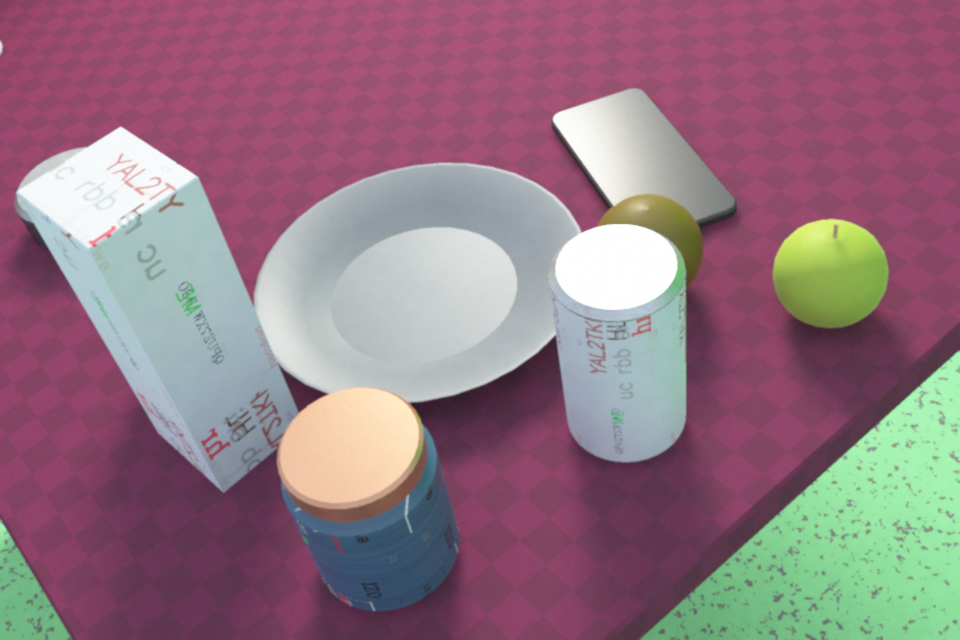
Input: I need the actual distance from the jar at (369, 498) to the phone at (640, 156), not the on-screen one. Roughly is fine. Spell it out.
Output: Thirty-seven centimetres
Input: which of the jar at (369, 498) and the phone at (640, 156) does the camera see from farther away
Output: The phone
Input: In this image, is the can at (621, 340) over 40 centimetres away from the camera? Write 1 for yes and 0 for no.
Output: 1
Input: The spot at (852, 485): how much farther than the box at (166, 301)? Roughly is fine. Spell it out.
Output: Ninety-one centimetres
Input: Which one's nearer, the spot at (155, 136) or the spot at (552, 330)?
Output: The spot at (552, 330)
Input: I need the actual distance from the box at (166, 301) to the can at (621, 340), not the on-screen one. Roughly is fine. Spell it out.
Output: Twenty-two centimetres
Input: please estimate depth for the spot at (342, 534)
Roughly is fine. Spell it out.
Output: Forty-nine centimetres
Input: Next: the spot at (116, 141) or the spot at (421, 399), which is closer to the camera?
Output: The spot at (116, 141)
